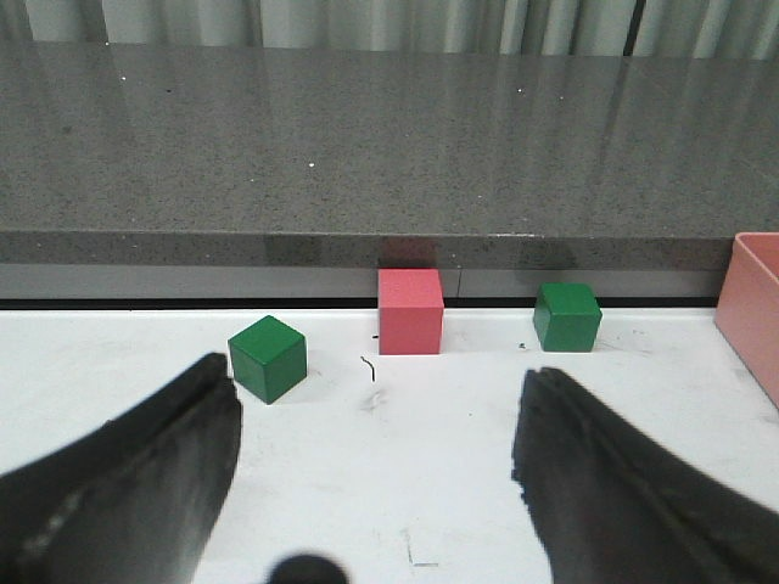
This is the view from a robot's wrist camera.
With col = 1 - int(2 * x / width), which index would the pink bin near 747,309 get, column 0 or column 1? Column 0.
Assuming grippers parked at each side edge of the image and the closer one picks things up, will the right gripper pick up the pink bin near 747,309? Yes.
